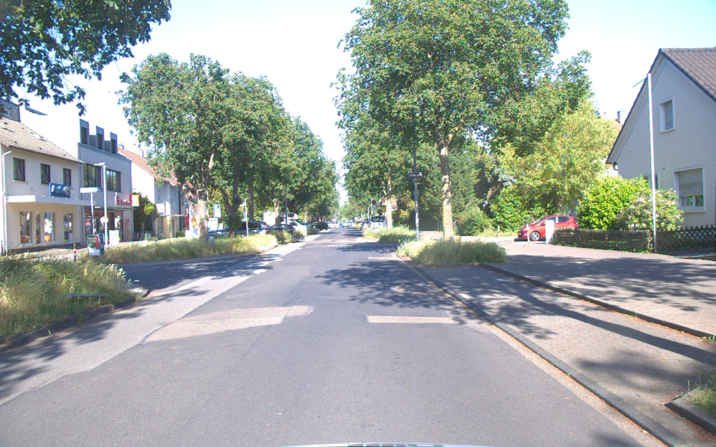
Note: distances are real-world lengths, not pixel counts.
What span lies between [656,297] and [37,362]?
9.25m

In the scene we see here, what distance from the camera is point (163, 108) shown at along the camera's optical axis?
2931cm

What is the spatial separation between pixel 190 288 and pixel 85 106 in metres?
4.87

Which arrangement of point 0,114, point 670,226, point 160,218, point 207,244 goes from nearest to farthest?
point 0,114, point 670,226, point 207,244, point 160,218

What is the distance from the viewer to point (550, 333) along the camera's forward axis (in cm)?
813

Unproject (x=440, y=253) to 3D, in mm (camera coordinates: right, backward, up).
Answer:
(2605, -20392, -1093)

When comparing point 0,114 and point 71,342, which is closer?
point 71,342

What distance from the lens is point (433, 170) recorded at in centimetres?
5161

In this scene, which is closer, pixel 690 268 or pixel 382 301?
pixel 382 301

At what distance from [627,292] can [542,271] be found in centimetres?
437

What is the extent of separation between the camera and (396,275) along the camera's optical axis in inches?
685

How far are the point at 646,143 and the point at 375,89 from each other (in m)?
11.3

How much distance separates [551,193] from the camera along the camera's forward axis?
42.5 m

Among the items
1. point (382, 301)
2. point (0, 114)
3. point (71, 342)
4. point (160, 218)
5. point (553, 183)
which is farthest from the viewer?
point (160, 218)

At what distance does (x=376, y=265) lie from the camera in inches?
814

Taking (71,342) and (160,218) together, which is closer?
(71,342)

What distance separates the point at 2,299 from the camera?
9.28m

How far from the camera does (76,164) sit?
148ft

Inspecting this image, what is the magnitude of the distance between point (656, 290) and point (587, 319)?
2377 millimetres

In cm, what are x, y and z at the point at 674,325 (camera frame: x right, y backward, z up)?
(408, -792, -133)

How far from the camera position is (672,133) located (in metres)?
22.4

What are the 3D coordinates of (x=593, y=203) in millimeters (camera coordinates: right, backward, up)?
(8899, -23310, 608)

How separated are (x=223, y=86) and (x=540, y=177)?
20718 mm
